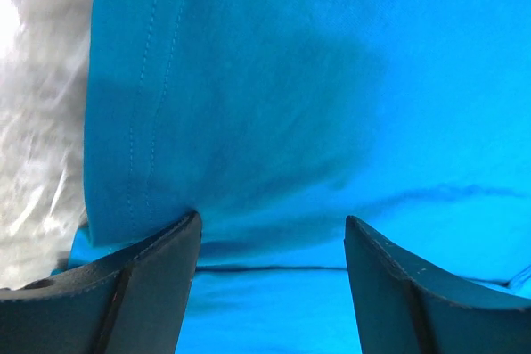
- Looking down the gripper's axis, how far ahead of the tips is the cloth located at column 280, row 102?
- Roughly 2.3 cm
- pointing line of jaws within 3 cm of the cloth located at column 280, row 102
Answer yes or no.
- No
